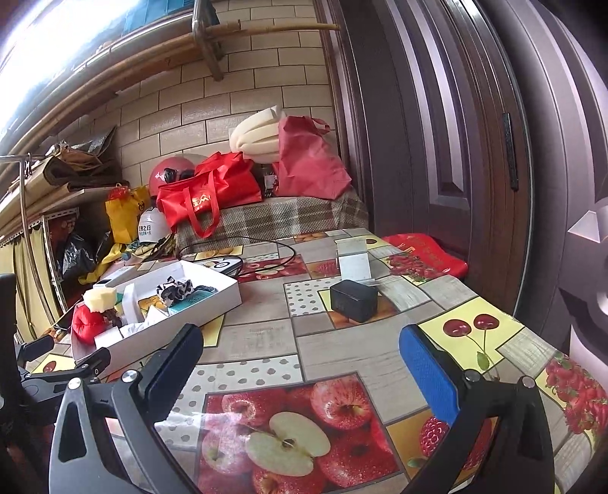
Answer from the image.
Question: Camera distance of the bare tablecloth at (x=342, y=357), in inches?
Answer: Around 10 in.

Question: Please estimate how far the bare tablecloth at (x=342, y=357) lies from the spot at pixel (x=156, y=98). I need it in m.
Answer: Close to 1.45 m.

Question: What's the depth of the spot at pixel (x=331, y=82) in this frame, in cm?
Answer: Estimated at 88 cm.

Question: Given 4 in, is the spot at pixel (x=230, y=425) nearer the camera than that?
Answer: no

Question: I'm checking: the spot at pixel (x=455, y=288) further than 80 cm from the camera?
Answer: no

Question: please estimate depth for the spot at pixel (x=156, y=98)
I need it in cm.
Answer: It's 89 cm away.

